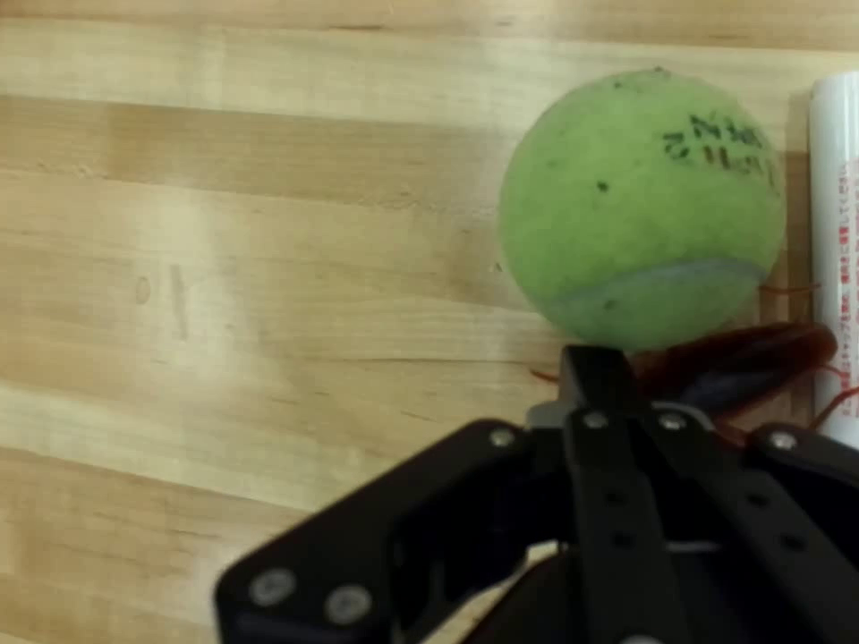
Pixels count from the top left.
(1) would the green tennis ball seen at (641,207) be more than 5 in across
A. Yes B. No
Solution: B.
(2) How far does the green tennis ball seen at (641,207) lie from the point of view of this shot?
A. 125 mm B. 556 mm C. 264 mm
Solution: A.
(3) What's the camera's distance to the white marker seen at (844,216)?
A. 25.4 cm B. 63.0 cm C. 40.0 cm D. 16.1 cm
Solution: D.
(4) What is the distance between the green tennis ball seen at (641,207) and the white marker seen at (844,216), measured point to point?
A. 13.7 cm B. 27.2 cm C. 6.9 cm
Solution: C.
